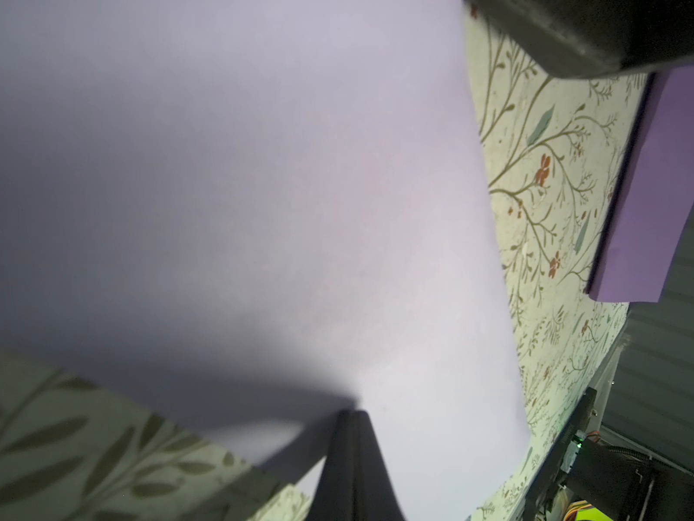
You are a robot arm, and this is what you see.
Shift needed to aim at the long pale purple rectangular paper at x=690, y=94, excluding any forward motion? Measure in centimeters. Round it. -> right 27 and up 9
Determine the axial distance between the fingertips and the long pale purple rectangular paper at x=690, y=94. Measure in centimeters. Round it. Leave out the unit. -> 20
